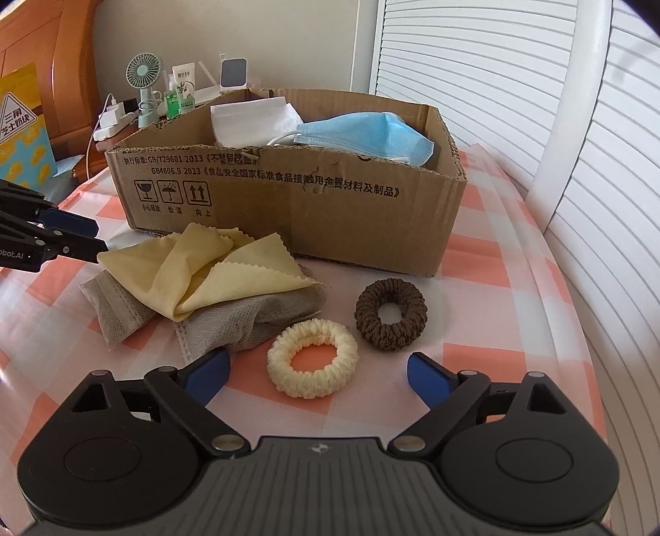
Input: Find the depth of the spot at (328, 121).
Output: Estimated at 10.3 inches.
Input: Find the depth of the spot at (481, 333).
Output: Estimated at 6.7 inches.
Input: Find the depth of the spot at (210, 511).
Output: Estimated at 1.4 inches.
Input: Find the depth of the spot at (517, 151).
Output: Estimated at 14.2 inches.
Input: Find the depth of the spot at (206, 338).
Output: Estimated at 5.7 inches.
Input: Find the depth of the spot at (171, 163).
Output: Estimated at 6.9 inches.
